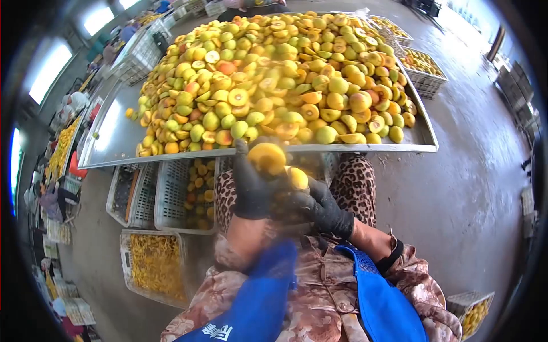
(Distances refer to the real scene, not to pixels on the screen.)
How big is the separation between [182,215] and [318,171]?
0.80 meters

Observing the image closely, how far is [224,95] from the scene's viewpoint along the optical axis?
52.6 cm

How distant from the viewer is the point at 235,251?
29.4 centimetres

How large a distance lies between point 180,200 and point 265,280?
875 millimetres

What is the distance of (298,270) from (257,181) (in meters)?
0.17

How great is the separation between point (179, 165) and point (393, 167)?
1263 mm

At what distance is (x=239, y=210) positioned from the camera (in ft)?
1.00

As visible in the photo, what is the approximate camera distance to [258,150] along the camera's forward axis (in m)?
0.32

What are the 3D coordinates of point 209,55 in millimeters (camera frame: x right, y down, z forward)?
(-294, -491, 573)

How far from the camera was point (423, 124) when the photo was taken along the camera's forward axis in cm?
51.4

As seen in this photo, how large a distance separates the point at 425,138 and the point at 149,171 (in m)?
1.40

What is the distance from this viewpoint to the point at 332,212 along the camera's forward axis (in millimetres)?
294

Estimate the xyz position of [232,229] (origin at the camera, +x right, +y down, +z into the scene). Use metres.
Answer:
(-0.088, 0.107, 0.307)

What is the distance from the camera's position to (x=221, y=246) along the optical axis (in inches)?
11.96

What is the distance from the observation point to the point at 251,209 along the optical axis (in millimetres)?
301

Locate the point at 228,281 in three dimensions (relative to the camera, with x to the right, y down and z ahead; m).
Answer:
(-0.088, 0.190, 0.252)

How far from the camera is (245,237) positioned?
302mm

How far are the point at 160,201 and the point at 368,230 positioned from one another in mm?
851
